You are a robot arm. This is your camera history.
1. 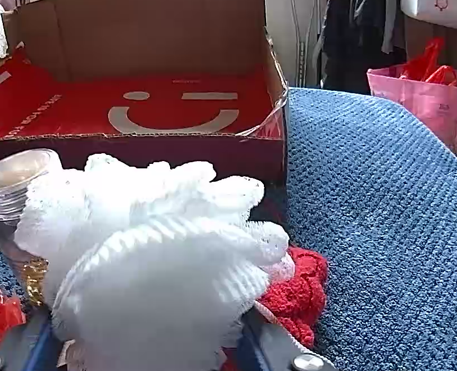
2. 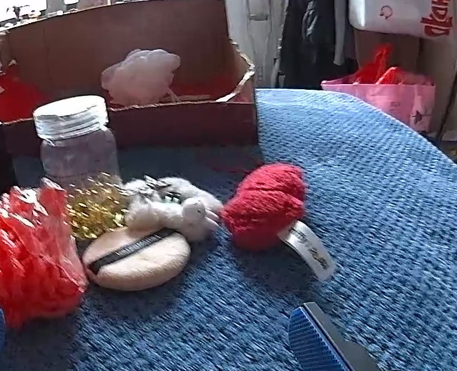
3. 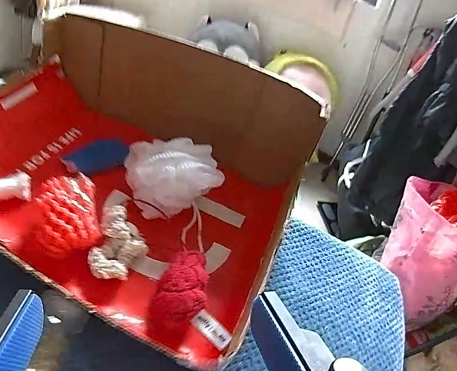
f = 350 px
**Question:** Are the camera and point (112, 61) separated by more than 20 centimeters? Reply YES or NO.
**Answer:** YES.

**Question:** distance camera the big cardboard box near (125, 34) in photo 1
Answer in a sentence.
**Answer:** It's roughly 42.5 centimeters from the lens.

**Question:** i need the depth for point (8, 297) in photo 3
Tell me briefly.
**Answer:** Approximately 23.4 centimeters.

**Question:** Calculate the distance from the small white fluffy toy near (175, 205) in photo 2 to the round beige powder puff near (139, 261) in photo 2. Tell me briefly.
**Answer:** Somewhere around 4.8 centimeters.

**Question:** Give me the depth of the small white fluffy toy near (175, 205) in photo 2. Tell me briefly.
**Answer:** About 19.6 centimeters from the camera.

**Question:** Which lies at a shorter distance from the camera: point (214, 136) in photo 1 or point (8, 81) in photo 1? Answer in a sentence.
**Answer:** It looks like point (214, 136) in photo 1 is nearer.

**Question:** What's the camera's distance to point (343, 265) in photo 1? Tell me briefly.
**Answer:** 19.0 centimeters.

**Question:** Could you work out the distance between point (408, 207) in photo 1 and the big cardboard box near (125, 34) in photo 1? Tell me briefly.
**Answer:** Around 39.6 centimeters, point to point.

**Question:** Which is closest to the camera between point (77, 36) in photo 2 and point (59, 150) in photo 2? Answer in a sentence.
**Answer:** It looks like point (59, 150) in photo 2 is nearer.

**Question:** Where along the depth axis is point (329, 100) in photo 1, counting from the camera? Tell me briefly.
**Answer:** 40.8 centimeters.

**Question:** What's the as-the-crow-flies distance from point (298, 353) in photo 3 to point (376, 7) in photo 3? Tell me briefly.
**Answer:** 179.9 centimeters or so.

